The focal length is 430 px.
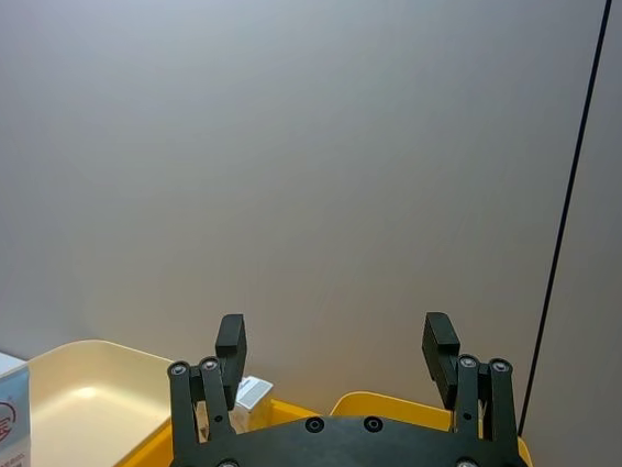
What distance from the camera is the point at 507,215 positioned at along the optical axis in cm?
43.0

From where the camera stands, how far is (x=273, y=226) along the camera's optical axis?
1.726 feet

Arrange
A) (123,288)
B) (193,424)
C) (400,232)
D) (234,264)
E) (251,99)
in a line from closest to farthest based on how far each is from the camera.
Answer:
1. (193,424)
2. (400,232)
3. (251,99)
4. (234,264)
5. (123,288)

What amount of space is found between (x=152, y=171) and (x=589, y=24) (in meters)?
0.507

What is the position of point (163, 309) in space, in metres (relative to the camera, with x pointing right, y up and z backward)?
(-0.211, -0.108, -0.612)

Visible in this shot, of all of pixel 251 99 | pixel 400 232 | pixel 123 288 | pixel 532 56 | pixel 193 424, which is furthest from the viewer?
pixel 123 288

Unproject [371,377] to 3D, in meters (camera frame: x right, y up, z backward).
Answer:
(0.073, -0.172, -0.515)

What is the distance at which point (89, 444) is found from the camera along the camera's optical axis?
1.794 feet

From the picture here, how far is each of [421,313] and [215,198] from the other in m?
0.286

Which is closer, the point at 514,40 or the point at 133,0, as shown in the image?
the point at 514,40

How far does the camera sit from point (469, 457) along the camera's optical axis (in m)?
0.111

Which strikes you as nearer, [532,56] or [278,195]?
[532,56]

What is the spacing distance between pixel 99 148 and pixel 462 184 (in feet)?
1.584

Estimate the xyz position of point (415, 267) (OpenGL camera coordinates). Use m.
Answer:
(0.114, -0.037, -0.472)

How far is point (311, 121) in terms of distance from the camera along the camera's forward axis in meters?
0.485

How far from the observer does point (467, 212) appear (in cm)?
44.3

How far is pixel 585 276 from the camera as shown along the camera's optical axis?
414 mm

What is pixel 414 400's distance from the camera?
1.643 ft

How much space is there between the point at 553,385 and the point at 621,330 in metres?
0.086

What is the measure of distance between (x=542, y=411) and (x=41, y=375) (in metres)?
0.647

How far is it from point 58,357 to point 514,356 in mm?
616

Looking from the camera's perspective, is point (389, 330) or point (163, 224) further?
point (163, 224)

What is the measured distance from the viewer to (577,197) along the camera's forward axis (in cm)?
40.5
